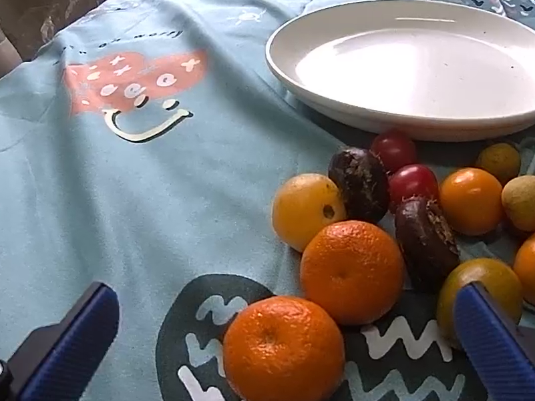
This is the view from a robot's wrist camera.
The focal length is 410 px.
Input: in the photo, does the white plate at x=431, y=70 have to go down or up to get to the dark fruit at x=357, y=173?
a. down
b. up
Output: a. down
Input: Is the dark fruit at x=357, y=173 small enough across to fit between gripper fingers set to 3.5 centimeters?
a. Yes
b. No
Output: a. Yes
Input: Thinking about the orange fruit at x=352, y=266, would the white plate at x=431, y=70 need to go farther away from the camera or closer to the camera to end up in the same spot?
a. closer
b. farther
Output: a. closer
